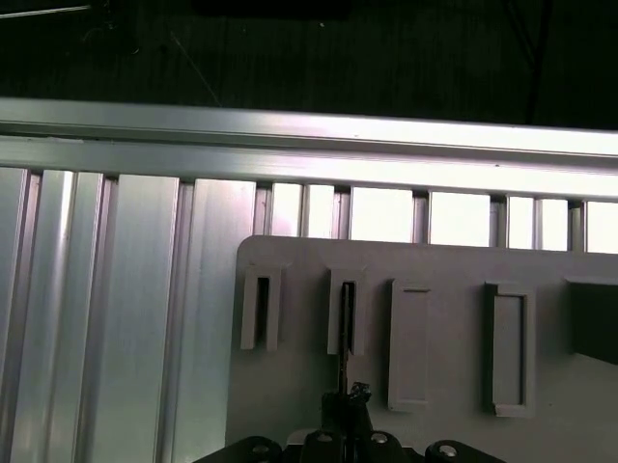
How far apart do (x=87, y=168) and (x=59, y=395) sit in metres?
0.113

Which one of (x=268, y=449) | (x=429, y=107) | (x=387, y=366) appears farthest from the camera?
(x=429, y=107)

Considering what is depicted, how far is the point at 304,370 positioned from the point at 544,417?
0.384 ft

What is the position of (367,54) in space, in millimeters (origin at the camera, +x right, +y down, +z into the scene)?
(157, -489, 1023)

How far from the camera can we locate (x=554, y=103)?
101.8cm

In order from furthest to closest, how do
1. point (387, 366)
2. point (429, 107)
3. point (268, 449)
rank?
1. point (429, 107)
2. point (387, 366)
3. point (268, 449)

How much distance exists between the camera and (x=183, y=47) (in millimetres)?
1024

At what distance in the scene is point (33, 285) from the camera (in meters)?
0.186

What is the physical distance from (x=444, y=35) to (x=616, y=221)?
101.7 cm

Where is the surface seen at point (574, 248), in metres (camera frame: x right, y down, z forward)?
(0.135, 0.006, 0.192)

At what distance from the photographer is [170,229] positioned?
0.189 m

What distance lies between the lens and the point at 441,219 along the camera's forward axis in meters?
0.192

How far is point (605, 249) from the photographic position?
0.629 feet

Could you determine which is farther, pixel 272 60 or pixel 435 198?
pixel 272 60

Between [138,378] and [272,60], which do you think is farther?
[272,60]

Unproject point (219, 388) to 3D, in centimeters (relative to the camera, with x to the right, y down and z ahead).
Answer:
(-4.3, 7.4, 18.5)

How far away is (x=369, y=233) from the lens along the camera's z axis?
0.190m

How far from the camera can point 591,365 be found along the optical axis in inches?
7.20

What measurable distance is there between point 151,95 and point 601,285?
3.580 feet

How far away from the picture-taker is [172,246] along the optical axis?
189 mm

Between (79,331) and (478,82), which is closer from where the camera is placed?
(79,331)

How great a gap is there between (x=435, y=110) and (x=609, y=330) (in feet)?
3.132

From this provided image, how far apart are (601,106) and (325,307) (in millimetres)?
1207
